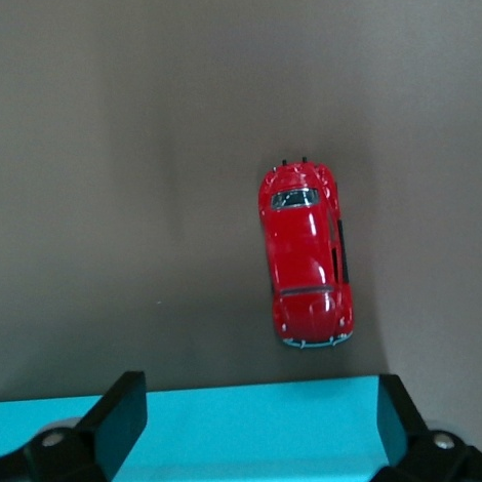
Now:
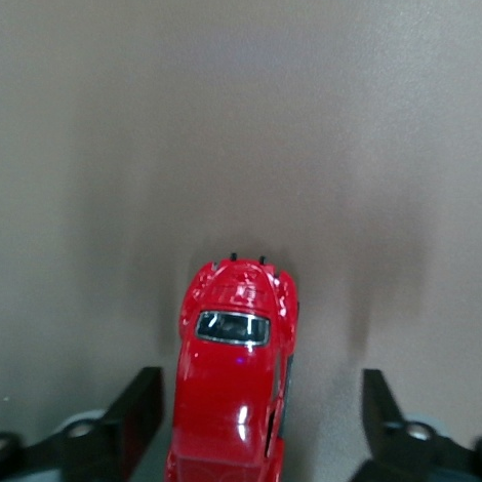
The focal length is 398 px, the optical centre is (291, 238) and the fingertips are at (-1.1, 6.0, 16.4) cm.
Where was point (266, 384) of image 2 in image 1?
[324, 229]
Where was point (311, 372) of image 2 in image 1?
[357, 229]
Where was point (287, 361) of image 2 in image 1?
[337, 222]
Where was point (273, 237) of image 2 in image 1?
[307, 142]
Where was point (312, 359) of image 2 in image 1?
[356, 219]
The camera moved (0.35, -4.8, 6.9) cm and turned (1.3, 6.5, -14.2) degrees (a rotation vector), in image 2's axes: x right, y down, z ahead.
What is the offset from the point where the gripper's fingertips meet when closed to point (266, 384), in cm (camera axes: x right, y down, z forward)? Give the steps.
Same point in image 1: (324, 229)
Lens distortion: small
With the camera's turn undone = (324, 229) rotated by (-1.3, -6.5, 14.2) degrees = (279, 241)
Parallax in y = 241 - 384 = -143 px
Pixels from centre = 241 - 238 = 3 px
Depth = (focal length * move down - pixels from centre * move ahead) / parallax = (398 * (-4.8) - 3 * 6.9) / (-143) = (-1910.4 - 20.7) / (-143) = -1931.1 / (-143) = 13.5 cm
Right of the camera = (x - centre x) * depth / focal length = (266 - 291) * 13.5 / 398 = -0.8 cm
Down from the camera = (y - centre y) * depth / focal length = (384 - 238) * 13.5 / 398 = 5.0 cm
Offset = (right, down, depth) - fingertips = (-0.8, 5.0, 13.5) - (-1.1, 6.0, 16.4) = (0.3, -1.0, -2.9) cm
Between the fingers? maybe
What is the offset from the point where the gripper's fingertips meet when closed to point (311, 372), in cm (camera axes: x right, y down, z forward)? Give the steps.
Same point in image 1: (357, 229)
Lens distortion: small
With the camera's turn undone = (357, 229) rotated by (-1.3, -6.5, 14.2) degrees = (311, 249)
Parallax in y = 249 - 372 = -123 px
Pixels from centre = 249 - 238 = 11 px
Depth = (focal length * move down - pixels from centre * move ahead) / parallax = (398 * (-4.8) - 11 * 6.9) / (-123) = (-1910.4 - 75.9) / (-123) = -1986.3 / (-123) = 16.1 cm
Right of the camera = (x - centre x) * depth / focal length = (311 - 291) * 16.1 / 398 = 0.8 cm
Down from the camera = (y - centre y) * depth / focal length = (372 - 238) * 16.1 / 398 = 5.4 cm
Offset = (right, down, depth) - fingertips = (0.8, 5.4, 16.1) - (-1.1, 6.0, 16.4) = (1.9, -0.6, -0.3) cm
Between the fingers? yes
